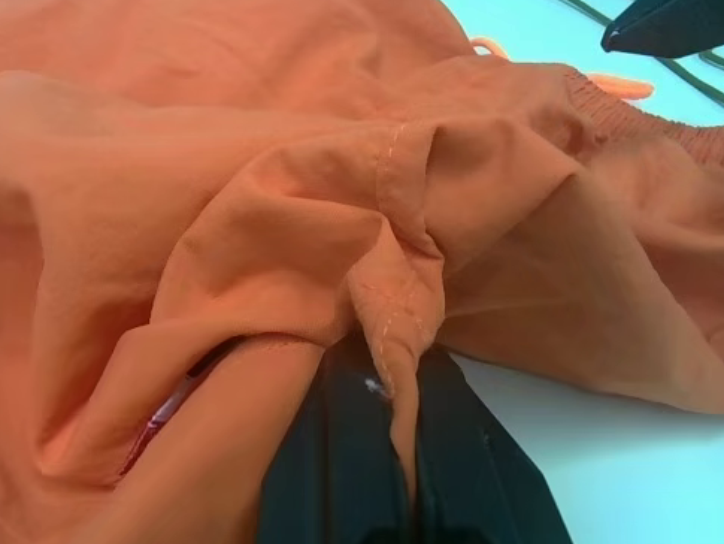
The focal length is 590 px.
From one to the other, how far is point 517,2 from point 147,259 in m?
0.39

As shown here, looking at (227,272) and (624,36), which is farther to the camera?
(624,36)

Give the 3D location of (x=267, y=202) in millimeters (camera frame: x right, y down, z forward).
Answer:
(-14, -10, 87)

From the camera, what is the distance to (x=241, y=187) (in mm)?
88

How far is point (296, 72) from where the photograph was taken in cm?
17.3

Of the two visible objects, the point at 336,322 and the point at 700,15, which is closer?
the point at 336,322

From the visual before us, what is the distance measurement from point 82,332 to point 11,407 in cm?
2.2

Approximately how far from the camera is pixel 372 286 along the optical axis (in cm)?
8.3

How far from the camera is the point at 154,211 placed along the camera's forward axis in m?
0.09

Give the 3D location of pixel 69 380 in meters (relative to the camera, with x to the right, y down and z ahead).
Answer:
(-0.049, 0.018, 0.095)

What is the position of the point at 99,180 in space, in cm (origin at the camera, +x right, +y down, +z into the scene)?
(-4.3, -1.5, 9.4)

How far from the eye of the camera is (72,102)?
0.379 feet

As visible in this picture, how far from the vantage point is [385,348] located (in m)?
0.08

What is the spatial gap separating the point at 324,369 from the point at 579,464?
0.08 metres

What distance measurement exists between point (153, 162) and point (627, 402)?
0.13m

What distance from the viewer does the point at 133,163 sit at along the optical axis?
9.6cm

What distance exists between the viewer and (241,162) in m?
0.09

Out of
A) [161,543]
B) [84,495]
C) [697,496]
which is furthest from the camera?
[697,496]

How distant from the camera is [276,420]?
7.8 cm

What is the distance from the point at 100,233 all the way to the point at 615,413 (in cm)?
12.5

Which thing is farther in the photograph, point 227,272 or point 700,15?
point 700,15

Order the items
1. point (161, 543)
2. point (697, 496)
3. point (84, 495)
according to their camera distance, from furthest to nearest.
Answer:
point (697, 496) > point (84, 495) > point (161, 543)

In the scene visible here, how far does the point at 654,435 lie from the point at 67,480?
0.426 feet
